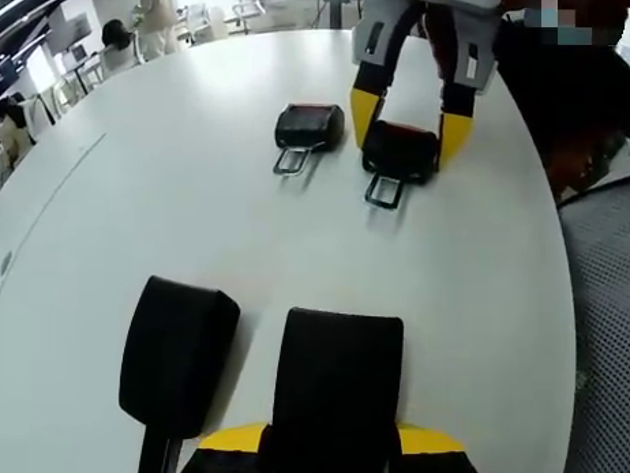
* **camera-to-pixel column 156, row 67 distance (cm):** 50.8
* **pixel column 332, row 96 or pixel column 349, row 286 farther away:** pixel column 332, row 96
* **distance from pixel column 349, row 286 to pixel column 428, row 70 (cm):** 35.2
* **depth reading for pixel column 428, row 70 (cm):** 33.6
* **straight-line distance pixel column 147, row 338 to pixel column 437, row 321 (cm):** 14.3
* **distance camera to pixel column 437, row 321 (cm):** 13.5
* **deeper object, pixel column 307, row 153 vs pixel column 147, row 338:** pixel column 307, row 153
